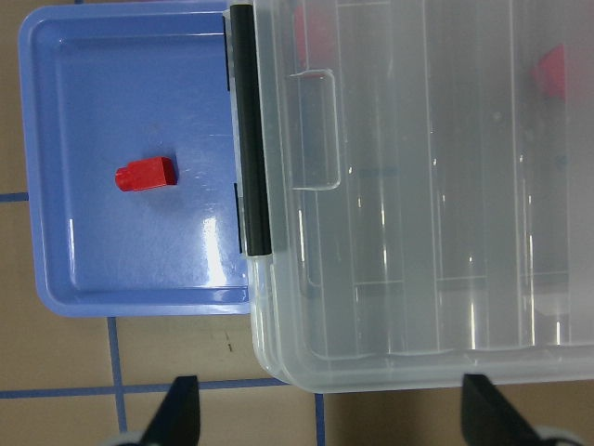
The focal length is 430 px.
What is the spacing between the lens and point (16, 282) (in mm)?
502

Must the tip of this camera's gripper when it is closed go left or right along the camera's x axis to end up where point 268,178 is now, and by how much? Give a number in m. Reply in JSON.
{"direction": "left", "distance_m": 0.035}

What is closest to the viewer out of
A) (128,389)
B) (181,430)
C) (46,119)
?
(181,430)

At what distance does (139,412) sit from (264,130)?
0.395 meters

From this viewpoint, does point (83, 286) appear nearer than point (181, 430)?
No

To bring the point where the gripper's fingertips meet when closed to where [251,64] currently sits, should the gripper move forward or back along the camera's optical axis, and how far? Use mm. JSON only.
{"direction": "forward", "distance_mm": 143}

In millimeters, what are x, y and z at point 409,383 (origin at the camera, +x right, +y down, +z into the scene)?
(81, 120, 322)

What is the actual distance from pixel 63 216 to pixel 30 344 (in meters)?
0.161

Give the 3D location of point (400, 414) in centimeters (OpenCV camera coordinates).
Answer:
(11.8, 22.7, 50.7)

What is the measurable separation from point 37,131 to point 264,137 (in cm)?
30.7

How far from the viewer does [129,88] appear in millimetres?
478

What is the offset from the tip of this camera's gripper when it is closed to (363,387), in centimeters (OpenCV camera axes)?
(3.5, 6.6, 16.2)

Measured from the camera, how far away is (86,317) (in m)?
0.478

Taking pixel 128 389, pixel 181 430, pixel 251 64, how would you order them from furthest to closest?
pixel 128 389 → pixel 251 64 → pixel 181 430

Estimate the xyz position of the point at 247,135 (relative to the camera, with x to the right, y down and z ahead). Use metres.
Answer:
(-0.038, -0.063, 0.307)

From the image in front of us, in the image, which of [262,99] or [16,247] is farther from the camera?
[16,247]

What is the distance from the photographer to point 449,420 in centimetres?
50.7

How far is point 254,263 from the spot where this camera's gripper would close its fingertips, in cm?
16.4

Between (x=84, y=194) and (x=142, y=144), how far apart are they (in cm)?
8.9

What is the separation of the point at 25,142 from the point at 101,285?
17.7cm

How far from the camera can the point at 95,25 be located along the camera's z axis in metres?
0.456

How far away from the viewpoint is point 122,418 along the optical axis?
516 millimetres

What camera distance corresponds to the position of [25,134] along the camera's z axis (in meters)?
0.464

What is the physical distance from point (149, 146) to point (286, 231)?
24.8 cm

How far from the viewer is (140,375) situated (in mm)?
510

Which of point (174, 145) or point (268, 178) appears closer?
point (268, 178)

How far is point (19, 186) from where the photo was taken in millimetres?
491
